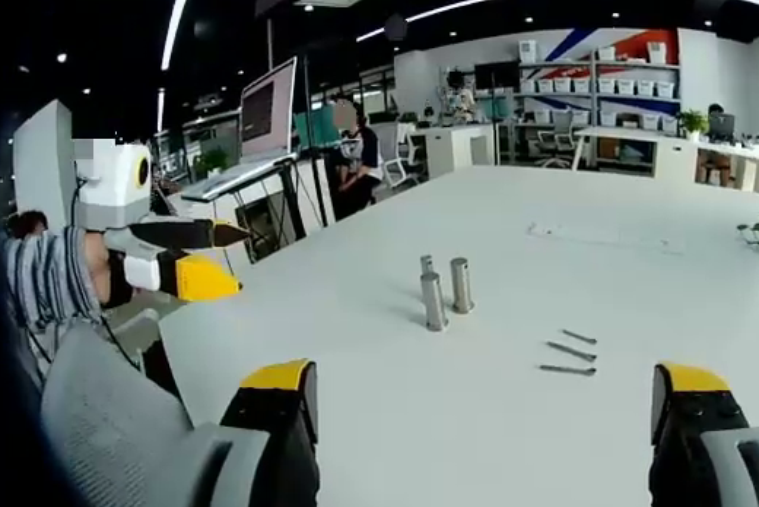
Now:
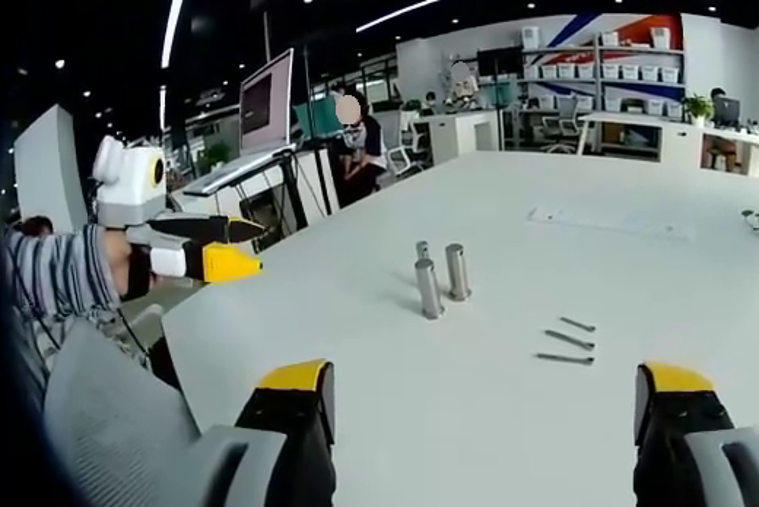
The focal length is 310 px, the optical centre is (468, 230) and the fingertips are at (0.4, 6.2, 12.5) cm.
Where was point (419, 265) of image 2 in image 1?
[424, 278]
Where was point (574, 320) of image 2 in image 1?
[576, 333]
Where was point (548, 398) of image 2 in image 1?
[551, 407]
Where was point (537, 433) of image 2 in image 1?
[542, 441]
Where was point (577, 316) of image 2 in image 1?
[578, 329]
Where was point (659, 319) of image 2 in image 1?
[657, 331]
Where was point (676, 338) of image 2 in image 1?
[675, 349]
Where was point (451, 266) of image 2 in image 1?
[456, 279]
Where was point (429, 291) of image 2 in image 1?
[434, 304]
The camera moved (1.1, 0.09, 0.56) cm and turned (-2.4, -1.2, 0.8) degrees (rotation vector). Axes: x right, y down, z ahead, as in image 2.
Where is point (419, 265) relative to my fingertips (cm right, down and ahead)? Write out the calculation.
In image 1: (424, 278)
Lens distortion: small
Corrected for the turn = (424, 278) rotated by (2.4, 1.2, -0.8) degrees = (431, 265)
Shift in x = 431 - 419 = 12 px
Pixels from centre = 431 - 468 = -37 px
Depth = (focal length · move right - pixels from centre · move ahead) / shift = (310 · 1.1 - (-37) · 0.56) / 12 = (341 - (-20.72)) / 12 = 361.72 / 12 = 30.1 cm
Right of the camera = (x - centre x) · depth / focal length = (419 - 468) · 30.1 / 310 = -4.8 cm
Down from the camera = (y - centre y) · depth / focal length = (265 - 230) · 30.1 / 310 = 3.4 cm
Offset = (right, down, depth) - fingertips = (-4.8, 3.4, 30.1) - (0.4, 6.2, 12.5) = (-5.2, -2.8, 17.6) cm
Would the fingertips close on that exact spot? no
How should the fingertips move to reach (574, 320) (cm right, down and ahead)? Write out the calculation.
In image 1: (576, 333)
Lens distortion: small
Corrected for the turn = (576, 333) rotated by (2.4, 1.2, -0.8) degrees = (583, 318)
Shift in x = 583 - 574 = 9 px, too small to triangulate
Depth ≈ 30.1 cm
Right of the camera ≈ 11.1 cm
Down from the camera ≈ 9.4 cm
Offset = (right, down, depth) - fingertips = (11.1, 9.4, 30.1) - (0.4, 6.2, 12.5) = (10.7, 3.2, 17.6) cm
Would the fingertips close on that exact spot? no
